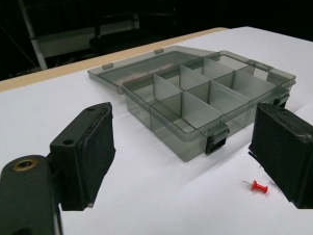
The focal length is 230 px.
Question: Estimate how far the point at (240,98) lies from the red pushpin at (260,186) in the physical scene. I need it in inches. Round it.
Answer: 4

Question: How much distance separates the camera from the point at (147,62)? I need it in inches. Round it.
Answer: 17

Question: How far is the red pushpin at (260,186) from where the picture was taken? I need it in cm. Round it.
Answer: 20

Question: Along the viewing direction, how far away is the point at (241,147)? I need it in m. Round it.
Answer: 0.25

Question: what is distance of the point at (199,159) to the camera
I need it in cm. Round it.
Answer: 24

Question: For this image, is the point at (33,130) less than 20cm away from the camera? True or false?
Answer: false

